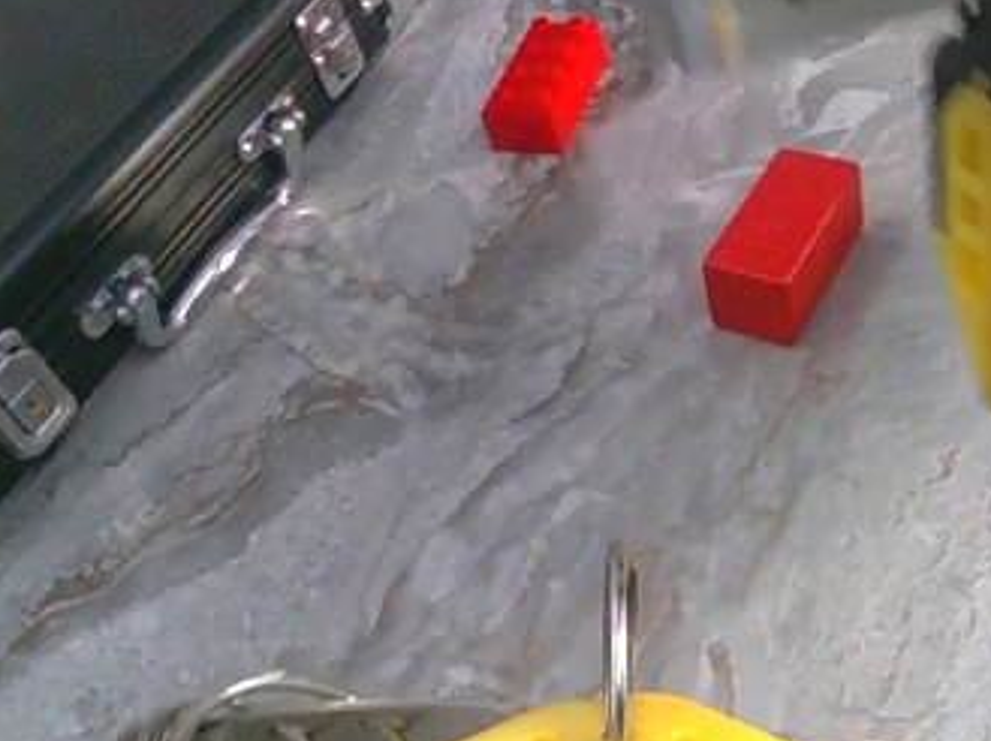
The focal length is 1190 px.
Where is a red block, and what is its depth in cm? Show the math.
Pixel: (772, 263)
Edge pixels: (735, 329), (834, 157)
Size in pixels = √((834 - 735)² + (329 - 157)²) = 198 px
Actual size ≈ 6.6 cm
Depth = focal length × actual size / size in pixels = 1190 × 6.6 / 198 = 39.7 cm
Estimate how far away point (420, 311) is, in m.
0.425
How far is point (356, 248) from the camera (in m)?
0.457
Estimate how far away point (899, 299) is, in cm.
38.2
